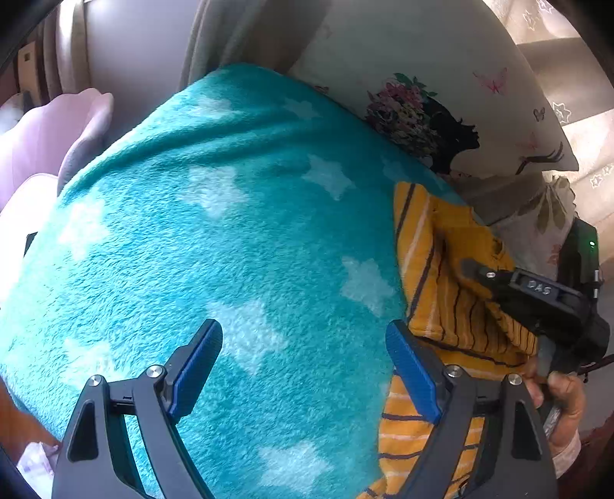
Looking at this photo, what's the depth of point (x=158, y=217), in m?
It's about 0.137 m away.

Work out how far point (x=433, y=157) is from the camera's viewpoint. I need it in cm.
Approximately 26.2 cm.

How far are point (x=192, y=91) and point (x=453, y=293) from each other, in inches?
My estimate is 13.5 in.

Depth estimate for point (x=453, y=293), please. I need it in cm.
Close to 20.8 cm.

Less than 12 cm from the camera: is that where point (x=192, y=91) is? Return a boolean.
False

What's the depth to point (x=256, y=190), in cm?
17.4 cm from the camera.

